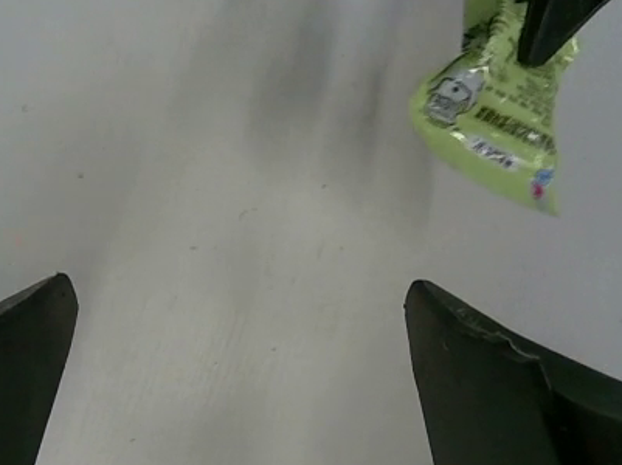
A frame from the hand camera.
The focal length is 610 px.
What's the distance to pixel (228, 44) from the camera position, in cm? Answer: 31.9
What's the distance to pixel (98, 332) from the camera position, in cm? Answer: 27.2
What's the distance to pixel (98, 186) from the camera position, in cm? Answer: 27.5
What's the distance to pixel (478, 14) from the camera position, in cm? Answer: 26.1
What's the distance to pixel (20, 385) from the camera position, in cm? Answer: 11.4
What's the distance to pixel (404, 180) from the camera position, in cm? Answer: 38.8
